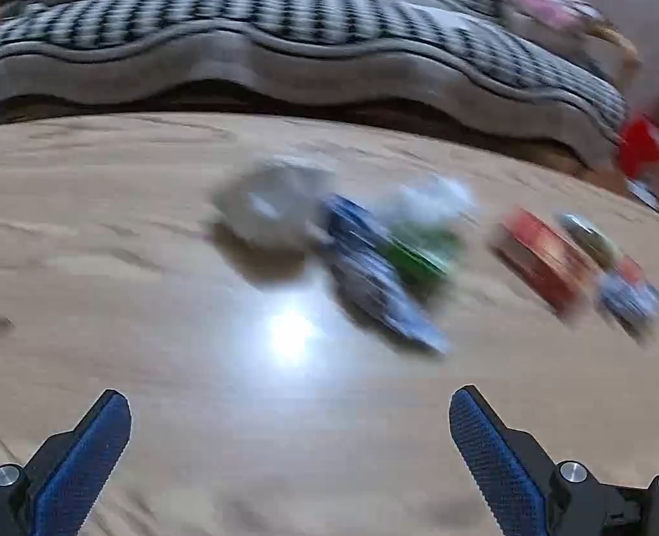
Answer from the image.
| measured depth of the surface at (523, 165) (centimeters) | 44.2 |
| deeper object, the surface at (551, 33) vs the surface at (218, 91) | surface at (551, 33) |
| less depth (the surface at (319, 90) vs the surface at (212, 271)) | surface at (212, 271) |
